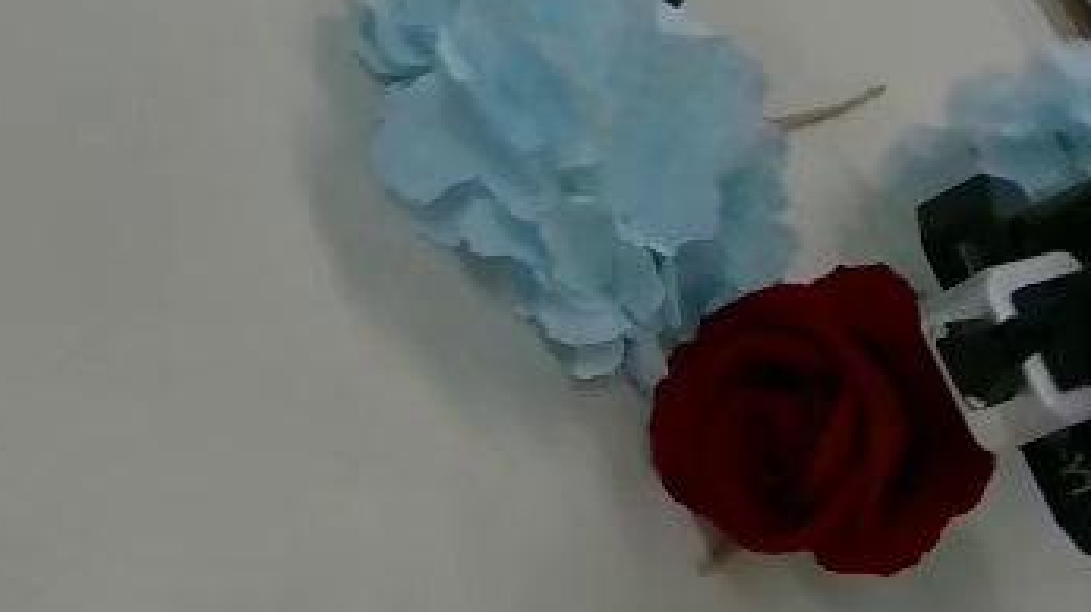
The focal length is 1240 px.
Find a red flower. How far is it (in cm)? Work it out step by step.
Position in the image: (837, 421)
Opposite edges: (744, 297), (876, 572)
Apparent size = sqrt((876 - 744)^2 + (572 - 297)^2) = 305 px
Physical size: about 8.8 cm
Distance = focal length * physical size / apparent size = 1240 * 8.8 / 305 = 35.8 cm
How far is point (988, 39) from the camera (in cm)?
61.8
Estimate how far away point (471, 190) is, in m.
0.35
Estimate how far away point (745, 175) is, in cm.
33.1
